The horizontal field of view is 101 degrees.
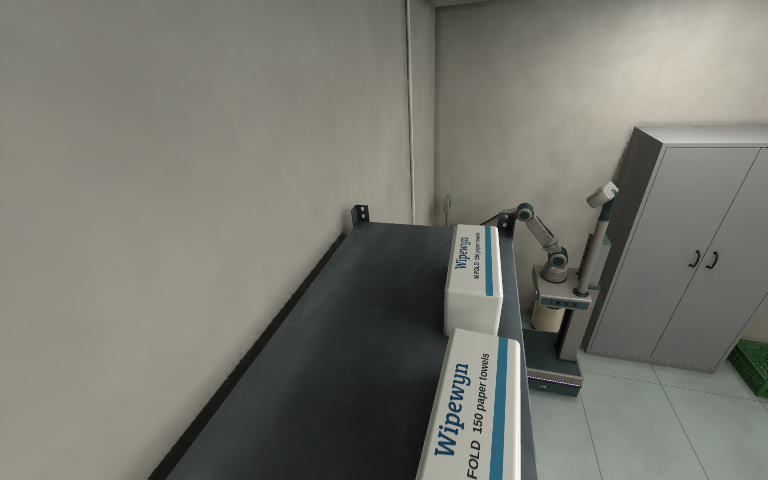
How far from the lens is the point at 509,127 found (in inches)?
94.50

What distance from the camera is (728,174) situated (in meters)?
1.806

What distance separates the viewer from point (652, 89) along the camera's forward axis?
2057 millimetres

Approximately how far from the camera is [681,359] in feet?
8.187

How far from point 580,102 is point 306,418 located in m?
2.588

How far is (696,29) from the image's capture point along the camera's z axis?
1863mm

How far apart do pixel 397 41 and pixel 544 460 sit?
2591 mm

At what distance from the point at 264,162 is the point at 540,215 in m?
2.603

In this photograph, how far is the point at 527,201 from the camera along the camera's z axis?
8.683ft

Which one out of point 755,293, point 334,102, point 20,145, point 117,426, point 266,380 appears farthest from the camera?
point 755,293

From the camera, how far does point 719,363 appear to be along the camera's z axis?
7.948 ft

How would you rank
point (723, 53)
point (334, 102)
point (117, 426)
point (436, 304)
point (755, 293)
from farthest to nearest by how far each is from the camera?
point (755, 293)
point (723, 53)
point (334, 102)
point (436, 304)
point (117, 426)

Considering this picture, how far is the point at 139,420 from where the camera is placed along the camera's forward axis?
0.392m

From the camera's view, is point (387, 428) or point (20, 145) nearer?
point (20, 145)

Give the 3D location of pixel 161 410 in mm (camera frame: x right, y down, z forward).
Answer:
(-295, 226, 420)

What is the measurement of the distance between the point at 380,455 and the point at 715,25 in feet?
9.309

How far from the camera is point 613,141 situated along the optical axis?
2.262 meters

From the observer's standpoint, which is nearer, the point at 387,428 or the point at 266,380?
the point at 387,428

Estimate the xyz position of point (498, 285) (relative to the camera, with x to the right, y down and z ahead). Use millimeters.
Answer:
(179, 71, 494)

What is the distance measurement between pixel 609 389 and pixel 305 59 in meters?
3.026

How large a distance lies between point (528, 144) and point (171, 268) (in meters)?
2.557

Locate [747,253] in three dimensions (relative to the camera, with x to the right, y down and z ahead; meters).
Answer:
(2.279, 0.085, 1.985)
